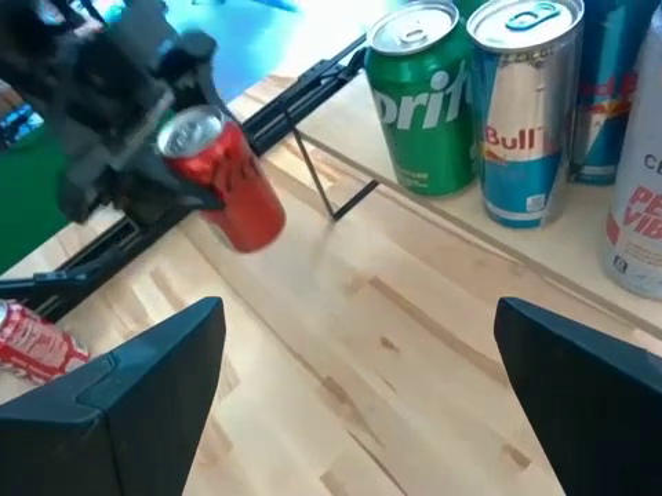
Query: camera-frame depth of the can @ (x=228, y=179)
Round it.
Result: around 33 centimeters
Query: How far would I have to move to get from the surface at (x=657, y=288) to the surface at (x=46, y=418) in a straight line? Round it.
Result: around 27 centimeters
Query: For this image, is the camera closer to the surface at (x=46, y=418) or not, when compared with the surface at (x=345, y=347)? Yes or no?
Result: yes
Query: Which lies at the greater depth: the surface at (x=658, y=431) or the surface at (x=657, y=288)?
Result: the surface at (x=657, y=288)
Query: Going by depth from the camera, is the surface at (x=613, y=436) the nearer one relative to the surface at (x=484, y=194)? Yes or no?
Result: yes
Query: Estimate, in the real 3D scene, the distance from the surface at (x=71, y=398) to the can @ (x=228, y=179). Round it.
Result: around 29 centimeters
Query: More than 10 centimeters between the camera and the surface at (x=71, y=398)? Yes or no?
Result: no
